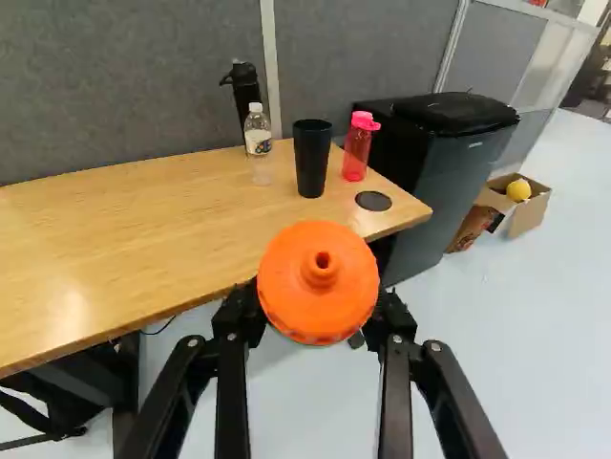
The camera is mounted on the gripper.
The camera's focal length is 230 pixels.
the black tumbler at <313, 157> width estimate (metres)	0.07
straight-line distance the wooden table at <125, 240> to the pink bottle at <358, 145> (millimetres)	560
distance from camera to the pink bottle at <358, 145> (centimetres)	58
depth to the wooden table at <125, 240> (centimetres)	45
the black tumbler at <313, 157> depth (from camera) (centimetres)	50
